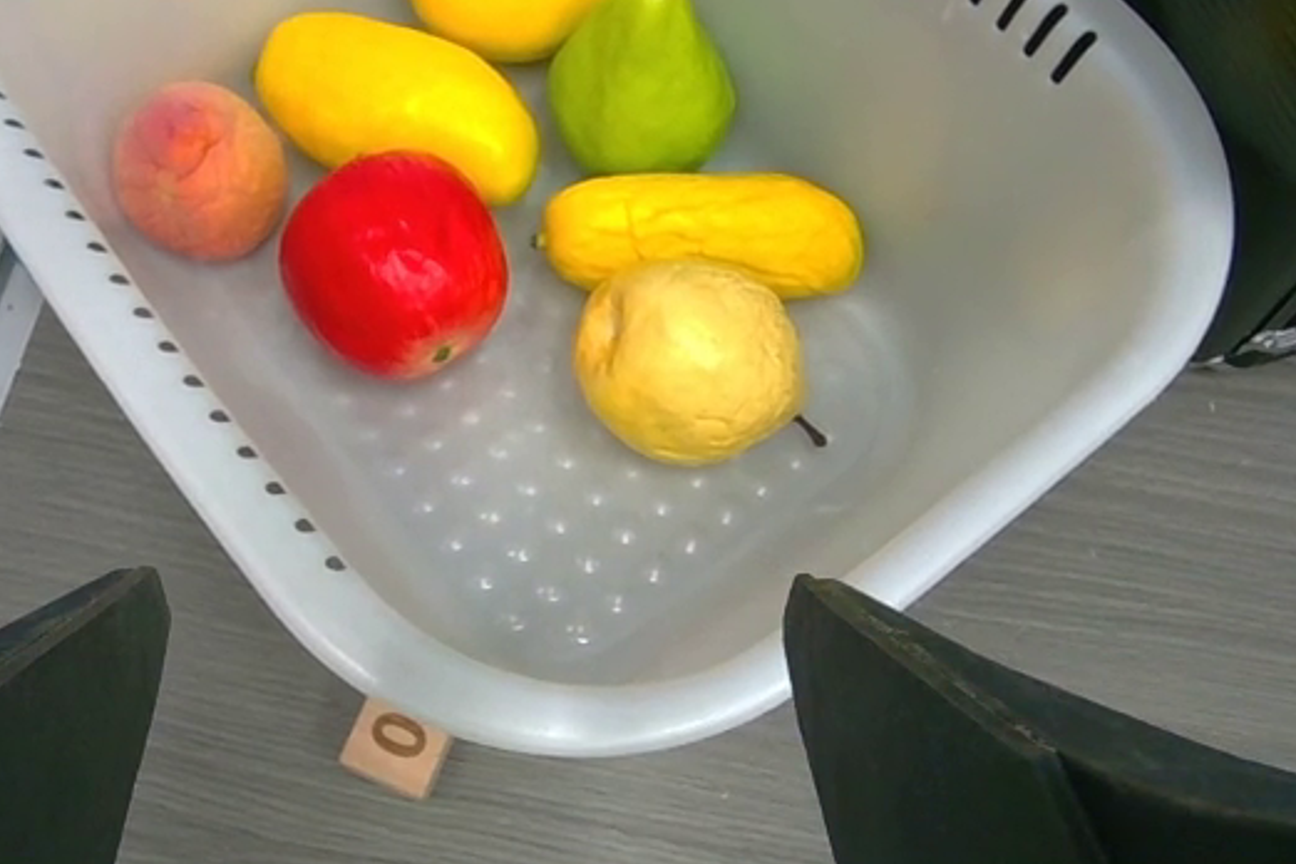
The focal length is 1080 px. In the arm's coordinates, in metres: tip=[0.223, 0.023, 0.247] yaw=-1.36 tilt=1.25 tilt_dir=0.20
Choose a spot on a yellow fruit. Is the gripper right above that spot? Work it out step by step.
Yellow fruit: pixel (371, 88)
Where the gripper would land: (468, 703)
Error right in the picture ≈ -0.037 m
Error up in the picture ≈ 0.243 m
Picture right, in the arm's axes = (cos(yaw), sin(yaw)) = (cos(-1.36), sin(-1.36)) = (0.209, -0.978)
Picture up, in the arm's axes = (-sin(yaw), cos(yaw)) = (0.978, 0.209)
Move = error right × picture right + error up × picture up = -0.037 × (0.209, -0.978) + 0.243 × (0.978, 0.209) = (0.230, 0.087) m
Goal = tip + move = (0.223, 0.023) + (0.230, 0.087) = (0.453, 0.110) m
Distance to move = √(0.230² + 0.087²) = 0.246 m
Lined up (within 0.02 m)? 0.246 ≥ 0.02, so no
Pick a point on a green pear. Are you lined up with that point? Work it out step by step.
Green pear: pixel (641, 80)
Where the gripper would land: (468, 703)
Error right in the picture ≈ 0.063 m
Error up in the picture ≈ 0.238 m
Picture right, in the arm's axes = (cos(yaw), sin(yaw)) = (cos(-1.36), sin(-1.36)) = (0.209, -0.978)
Picture up, in the arm's axes = (-sin(yaw), cos(yaw)) = (0.978, 0.209)
Move = error right × picture right + error up × picture up = 0.063 × (0.209, -0.978) + 0.238 × (0.978, 0.209) = (0.246, -0.012) m
Goal = tip + move = (0.223, 0.023) + (0.246, -0.012) = (0.469, 0.011) m
Distance to move = √(0.246² + (-0.012)²) = 0.246 m
Lined up (within 0.02 m)? 0.246 ≥ 0.02, so no
